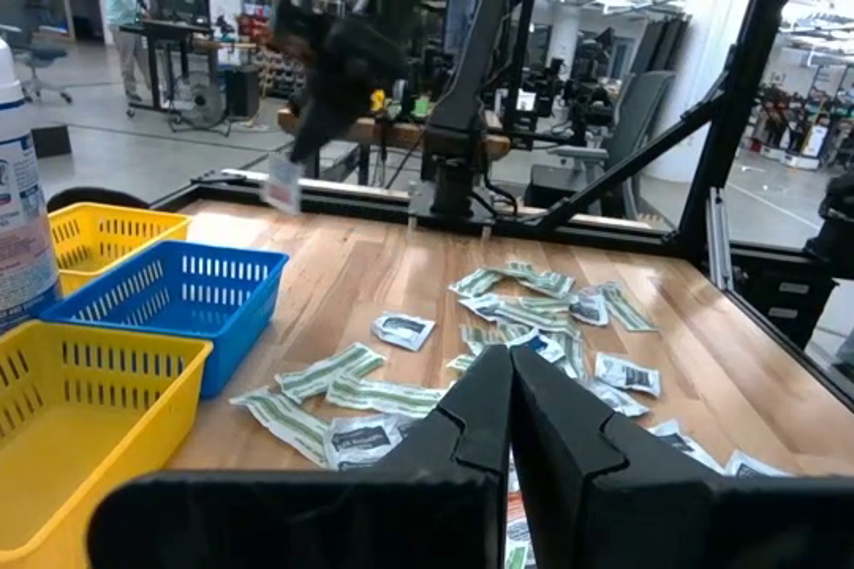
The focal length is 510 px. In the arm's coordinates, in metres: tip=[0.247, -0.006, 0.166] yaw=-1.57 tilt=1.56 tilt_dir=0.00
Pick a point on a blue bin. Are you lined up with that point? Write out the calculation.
Blue bin: at (196, 291)
Going straight down, the gripper lands: below the picture
Gap right in the picture ~ -0.232 m
Gap up in the picture ~ 0.328 m
Picture right, in the arm's axes = (cos(yaw), sin(yaw)) = (cos(-1.57), sin(-1.57)) = (0.001, -1.000)
Picture up, in the arm's axes = (-sin(yaw), cos(yaw)) = (1.000, 0.001)
Move = gap right * picture right + gap up * picture up = -0.232 * (0.001, -1.000) + 0.328 * (1.000, 0.001) = (0.328, 0.232) m
Goal = tip + move = (0.247, -0.006) + (0.328, 0.232) = (0.575, 0.226) m
Length of the move = sqrt(0.328**2 + 0.232**2) = 0.402 m
Lined up (within 0.02 m)? 0.402 >= 0.02, so no
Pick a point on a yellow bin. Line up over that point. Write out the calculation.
Yellow bin: at (76, 394)
Going straight down, the gripper lands: below the picture
Gap right in the picture ~ -0.237 m
Gap up in the picture ~ 0.179 m
Picture right, in the arm's axes = (cos(yaw), sin(yaw)) = (cos(-1.57), sin(-1.57)) = (0.001, -1.000)
Picture up, in the arm's axes = (-sin(yaw), cos(yaw)) = (1.000, 0.001)
Move = gap right * picture right + gap up * picture up = -0.237 * (0.001, -1.000) + 0.179 * (1.000, 0.001) = (0.179, 0.237) m
Goal = tip + move = (0.247, -0.006) + (0.179, 0.237) = (0.426, 0.231) m
Length of the move = sqrt(0.179**2 + 0.237**2) = 0.297 m
Lined up already (within 0.02 m)? 0.297 >= 0.02, so no
